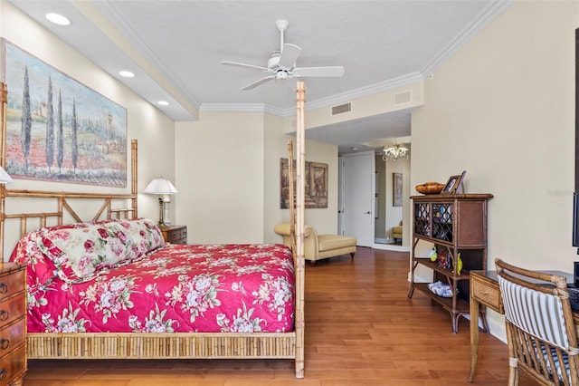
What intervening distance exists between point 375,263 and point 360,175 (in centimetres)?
275

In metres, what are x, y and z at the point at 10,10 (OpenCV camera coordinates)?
(-2.02, -1.32, 2.23)

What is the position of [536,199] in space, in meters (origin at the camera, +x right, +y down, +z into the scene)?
(1.85, 0.05, 2.30)

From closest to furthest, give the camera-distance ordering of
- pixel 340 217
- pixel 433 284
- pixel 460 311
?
pixel 460 311 < pixel 433 284 < pixel 340 217

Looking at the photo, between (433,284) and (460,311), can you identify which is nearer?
(460,311)

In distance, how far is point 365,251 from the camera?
712cm

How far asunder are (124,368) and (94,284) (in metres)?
0.67

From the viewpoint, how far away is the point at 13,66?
2242 mm

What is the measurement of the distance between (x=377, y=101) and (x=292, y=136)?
198 centimetres

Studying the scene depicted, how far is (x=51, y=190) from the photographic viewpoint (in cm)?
260

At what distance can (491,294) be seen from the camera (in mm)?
1889

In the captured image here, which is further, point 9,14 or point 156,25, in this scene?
point 156,25

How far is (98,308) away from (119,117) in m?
2.41

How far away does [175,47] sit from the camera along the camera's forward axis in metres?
3.40

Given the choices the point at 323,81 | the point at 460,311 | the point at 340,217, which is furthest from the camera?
the point at 340,217

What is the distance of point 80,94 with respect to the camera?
2969mm

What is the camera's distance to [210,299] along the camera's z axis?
2.14 metres

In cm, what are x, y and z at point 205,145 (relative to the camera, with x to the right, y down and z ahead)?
(-149, -84, 548)

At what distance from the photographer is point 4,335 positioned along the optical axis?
1705 millimetres

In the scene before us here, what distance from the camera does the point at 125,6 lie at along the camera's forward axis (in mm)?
2666

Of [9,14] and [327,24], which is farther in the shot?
[327,24]

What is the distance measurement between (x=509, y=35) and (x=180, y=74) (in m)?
3.66

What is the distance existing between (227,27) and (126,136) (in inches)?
73.2
